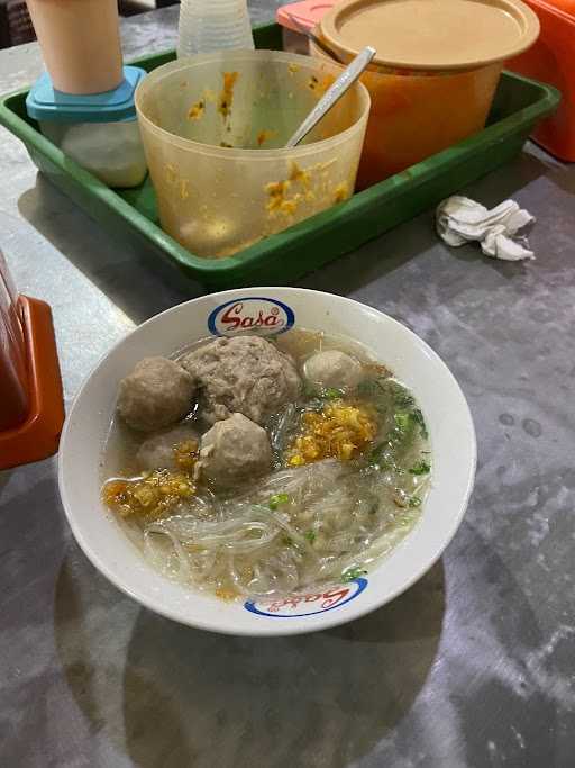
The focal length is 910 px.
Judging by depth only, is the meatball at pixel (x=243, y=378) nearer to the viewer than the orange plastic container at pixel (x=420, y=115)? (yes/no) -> yes
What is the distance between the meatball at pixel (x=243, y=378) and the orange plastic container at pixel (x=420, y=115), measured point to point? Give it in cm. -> ~26.2 cm
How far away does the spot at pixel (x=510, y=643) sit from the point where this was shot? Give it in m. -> ~0.424 m
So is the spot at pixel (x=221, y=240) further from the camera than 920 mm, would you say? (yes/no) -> no
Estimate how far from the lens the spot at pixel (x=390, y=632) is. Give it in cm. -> ~42.4 cm
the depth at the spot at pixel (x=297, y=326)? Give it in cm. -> ~48.3 cm
